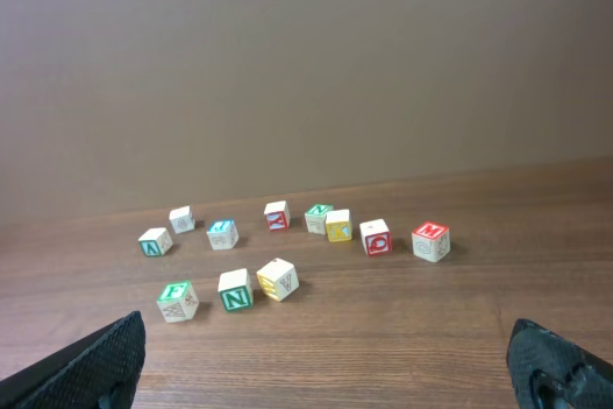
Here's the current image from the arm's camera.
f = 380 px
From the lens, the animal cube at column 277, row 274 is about 399 mm away.
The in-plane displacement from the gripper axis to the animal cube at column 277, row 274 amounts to 54 mm left and 168 mm down.
